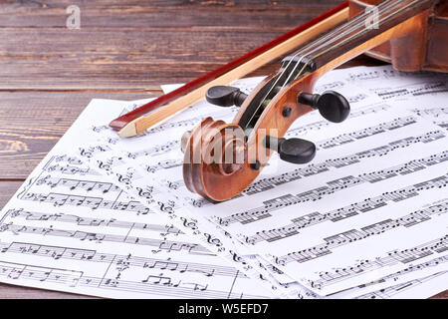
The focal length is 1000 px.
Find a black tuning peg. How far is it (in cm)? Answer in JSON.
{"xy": [328, 105], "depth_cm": 56.2}
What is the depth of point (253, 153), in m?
0.555
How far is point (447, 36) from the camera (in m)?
0.664
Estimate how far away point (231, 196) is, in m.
0.558
